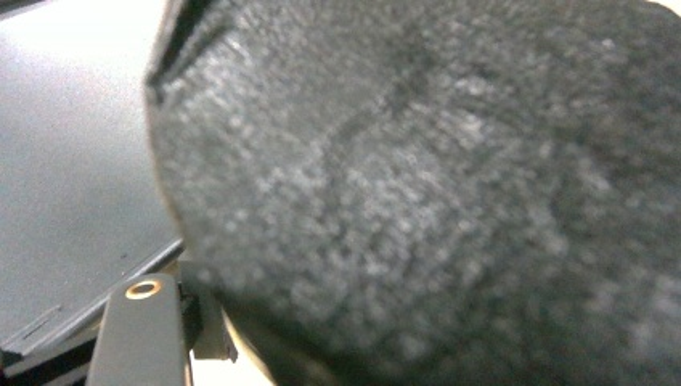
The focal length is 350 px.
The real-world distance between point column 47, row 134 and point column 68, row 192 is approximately 3.5 centimeters.
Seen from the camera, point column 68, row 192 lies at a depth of 13.1 centimeters.
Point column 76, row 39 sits 18.2 centimeters from the camera.
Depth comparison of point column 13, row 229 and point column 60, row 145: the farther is point column 60, row 145.
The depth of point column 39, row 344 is 9.2 centimeters.
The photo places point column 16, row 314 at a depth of 10.7 centimeters.
